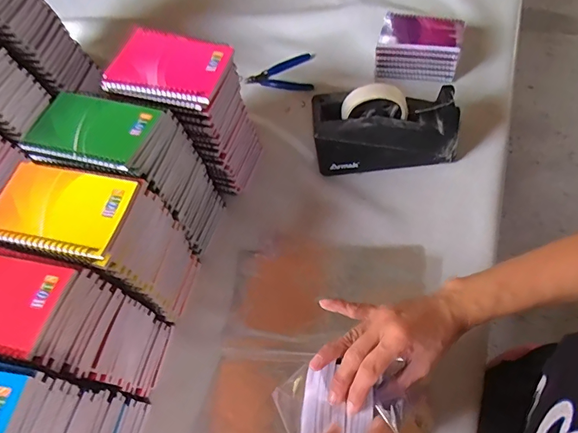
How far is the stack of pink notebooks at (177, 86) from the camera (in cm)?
54.6
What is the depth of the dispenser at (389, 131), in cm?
57.6
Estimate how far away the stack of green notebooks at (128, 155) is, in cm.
50.3
